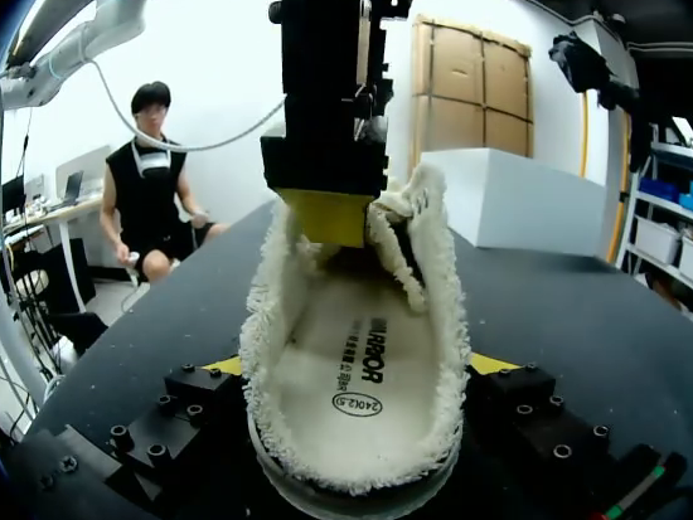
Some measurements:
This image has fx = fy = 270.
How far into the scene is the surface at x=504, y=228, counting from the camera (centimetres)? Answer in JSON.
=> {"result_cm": 33.9}
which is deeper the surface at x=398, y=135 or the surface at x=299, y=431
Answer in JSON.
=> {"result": "surface at x=398, y=135"}
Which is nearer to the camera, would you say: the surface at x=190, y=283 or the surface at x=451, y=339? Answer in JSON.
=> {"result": "surface at x=451, y=339"}
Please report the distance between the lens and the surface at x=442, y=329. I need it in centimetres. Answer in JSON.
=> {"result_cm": 8.0}
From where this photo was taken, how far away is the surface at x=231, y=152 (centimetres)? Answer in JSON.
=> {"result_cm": 142.5}
